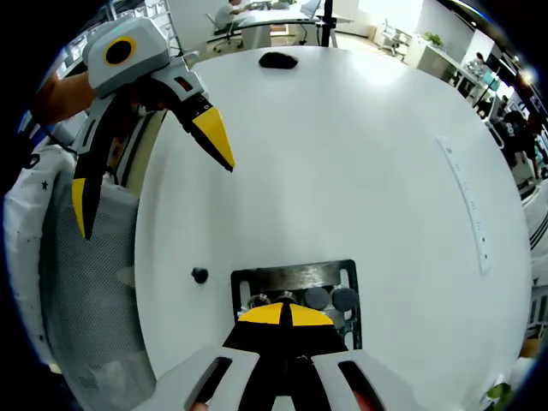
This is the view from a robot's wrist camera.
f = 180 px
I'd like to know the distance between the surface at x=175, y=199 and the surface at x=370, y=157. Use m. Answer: Around 0.288 meters.
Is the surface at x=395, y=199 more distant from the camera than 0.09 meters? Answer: yes
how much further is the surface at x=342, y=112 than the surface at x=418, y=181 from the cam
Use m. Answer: It's 0.043 meters farther away.
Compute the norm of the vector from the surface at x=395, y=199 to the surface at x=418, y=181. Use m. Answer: Around 0.067 meters, point to point.
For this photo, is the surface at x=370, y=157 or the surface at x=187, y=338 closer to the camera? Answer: The surface at x=187, y=338, by the look of it.
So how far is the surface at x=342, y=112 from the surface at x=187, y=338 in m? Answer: About 0.412 meters.
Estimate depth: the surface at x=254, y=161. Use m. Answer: Around 0.236 meters.
